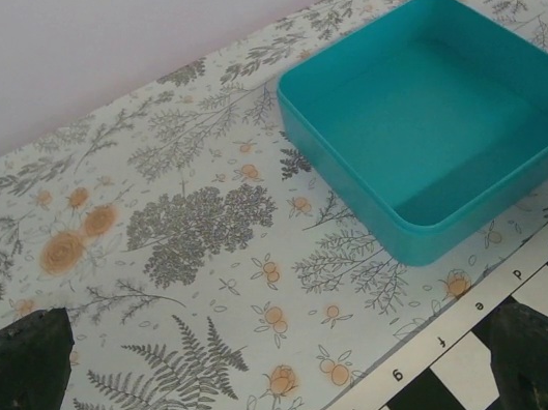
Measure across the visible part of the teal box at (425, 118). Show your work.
Physical size ≈ 19.4 cm
Endpoints: (331, 186), (530, 43)
Size in the image = √((530 - 331)² + (186 - 43)²) = 245 px
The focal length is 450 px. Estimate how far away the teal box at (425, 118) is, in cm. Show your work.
Distance = focal length × physical size / size in the image = 450 × 19.4 / 245 = 35.6 cm
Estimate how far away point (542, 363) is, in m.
0.076
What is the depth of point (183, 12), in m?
0.472
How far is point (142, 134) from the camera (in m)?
0.452
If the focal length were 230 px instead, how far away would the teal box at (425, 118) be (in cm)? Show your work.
Distance = focal length × physical size / size in the image = 230 × 19.4 / 245 = 18.2 cm
